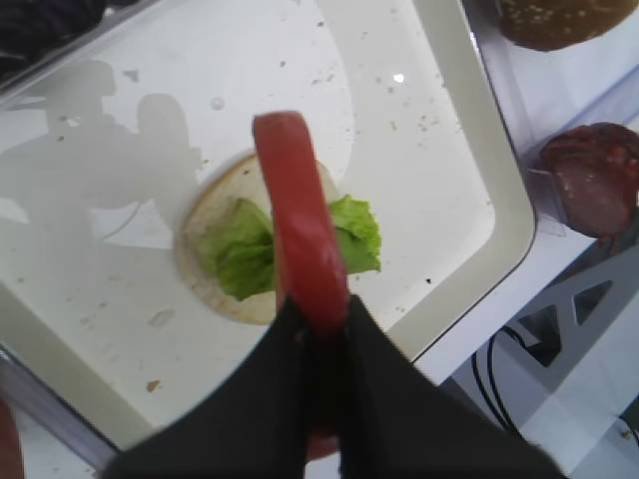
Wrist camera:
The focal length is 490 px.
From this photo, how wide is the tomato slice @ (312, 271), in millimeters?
Something like 11 millimeters.
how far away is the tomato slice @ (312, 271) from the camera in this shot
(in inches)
Its depth is about 4 inches.
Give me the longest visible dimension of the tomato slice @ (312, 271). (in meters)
0.05 meters, roughly.
